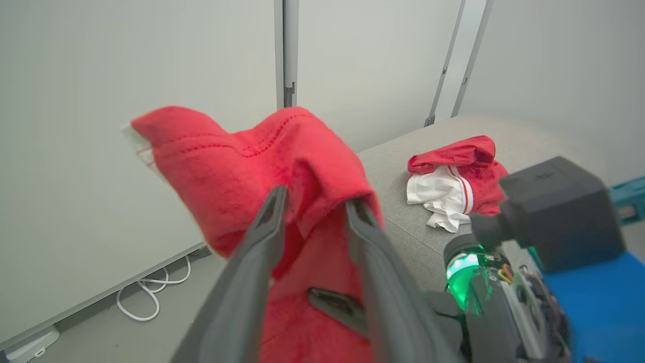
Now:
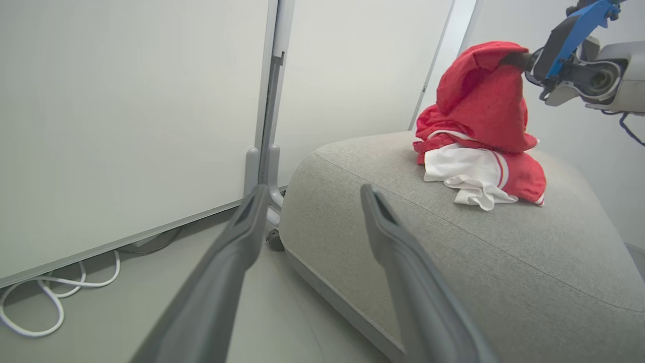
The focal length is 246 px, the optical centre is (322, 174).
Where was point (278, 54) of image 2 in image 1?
[289, 85]
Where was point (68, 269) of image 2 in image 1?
[156, 272]
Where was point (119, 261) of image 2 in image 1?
[189, 263]
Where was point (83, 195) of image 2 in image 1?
[160, 223]
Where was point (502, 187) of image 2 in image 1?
[467, 213]
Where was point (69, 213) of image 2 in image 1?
[153, 236]
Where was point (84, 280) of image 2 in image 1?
[168, 279]
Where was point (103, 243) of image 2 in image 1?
[177, 252]
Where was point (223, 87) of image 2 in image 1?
[248, 126]
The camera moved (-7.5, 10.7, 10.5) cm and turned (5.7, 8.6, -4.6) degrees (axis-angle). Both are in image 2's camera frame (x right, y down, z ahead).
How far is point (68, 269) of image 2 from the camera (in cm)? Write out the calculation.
Same point in image 1: (156, 272)
Lens distortion: too large to triangulate
Depth by eye ≈ 49.4 cm
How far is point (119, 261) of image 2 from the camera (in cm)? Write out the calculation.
Same point in image 1: (189, 263)
Lens distortion: too large to triangulate
Depth by eye ≈ 54.2 cm
